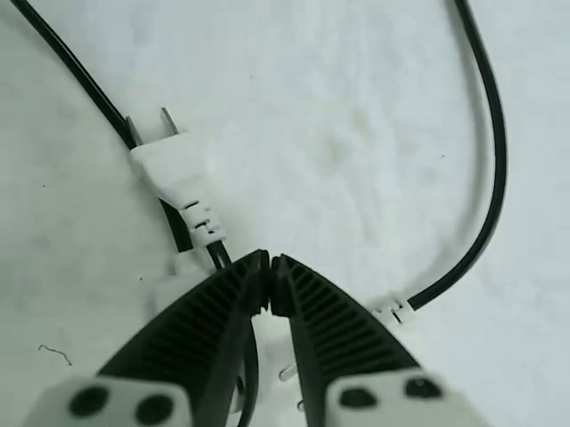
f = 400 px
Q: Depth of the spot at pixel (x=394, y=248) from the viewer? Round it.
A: About 16 cm.
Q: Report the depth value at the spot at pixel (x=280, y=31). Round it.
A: Estimated at 15 cm.
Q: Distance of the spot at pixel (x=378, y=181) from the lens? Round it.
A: The spot at pixel (x=378, y=181) sits about 16 cm away.
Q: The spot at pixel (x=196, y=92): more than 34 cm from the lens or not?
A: no
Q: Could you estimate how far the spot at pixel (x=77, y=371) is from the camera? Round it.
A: Close to 16 cm.
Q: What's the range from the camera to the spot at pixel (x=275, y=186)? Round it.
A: 16 cm or so.
